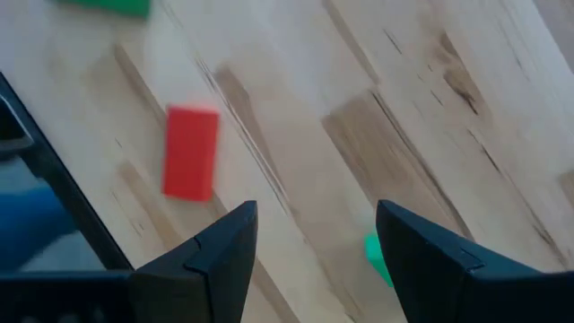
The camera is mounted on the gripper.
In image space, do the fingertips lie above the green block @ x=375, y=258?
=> Yes
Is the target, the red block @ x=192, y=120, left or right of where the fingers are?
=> Left
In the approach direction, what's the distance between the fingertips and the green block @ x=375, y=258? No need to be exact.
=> 6 centimeters
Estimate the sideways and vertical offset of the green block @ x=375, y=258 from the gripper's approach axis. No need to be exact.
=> Right by 4 centimeters; down by 7 centimeters
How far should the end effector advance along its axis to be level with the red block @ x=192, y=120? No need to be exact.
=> 8 centimeters
